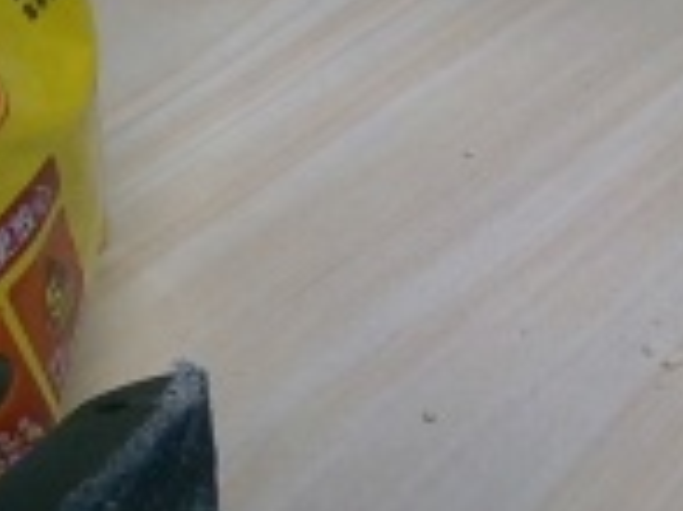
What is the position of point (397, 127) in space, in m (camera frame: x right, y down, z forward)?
(0.012, -0.026, 0.215)

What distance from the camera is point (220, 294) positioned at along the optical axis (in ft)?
0.609

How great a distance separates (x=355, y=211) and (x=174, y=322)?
0.041m

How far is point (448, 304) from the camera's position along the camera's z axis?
0.599ft

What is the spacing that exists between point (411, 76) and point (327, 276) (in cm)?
6.0

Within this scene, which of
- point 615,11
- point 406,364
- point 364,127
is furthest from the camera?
point 615,11

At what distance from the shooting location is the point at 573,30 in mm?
238

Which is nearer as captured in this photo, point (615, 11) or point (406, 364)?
point (406, 364)

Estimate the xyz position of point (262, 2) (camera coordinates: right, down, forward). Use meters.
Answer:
(-0.017, -0.058, 0.246)

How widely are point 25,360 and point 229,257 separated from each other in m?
0.059

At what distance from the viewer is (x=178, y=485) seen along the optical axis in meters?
0.086

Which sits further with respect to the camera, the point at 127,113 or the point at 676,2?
the point at 676,2

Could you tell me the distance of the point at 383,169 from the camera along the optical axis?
0.679 feet

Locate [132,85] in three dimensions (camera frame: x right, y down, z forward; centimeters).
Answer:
(-4.2, -3.4, 22.5)

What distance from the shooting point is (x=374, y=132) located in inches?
8.43

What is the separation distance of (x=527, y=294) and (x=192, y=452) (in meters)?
0.105

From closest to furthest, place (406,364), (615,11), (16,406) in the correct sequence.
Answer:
1. (16,406)
2. (406,364)
3. (615,11)

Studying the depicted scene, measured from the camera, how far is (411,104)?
0.722 ft

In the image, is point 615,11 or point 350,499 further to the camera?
point 615,11

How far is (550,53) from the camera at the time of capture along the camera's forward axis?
0.231 m

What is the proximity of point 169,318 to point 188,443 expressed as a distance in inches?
3.74

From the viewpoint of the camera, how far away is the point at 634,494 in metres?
0.155
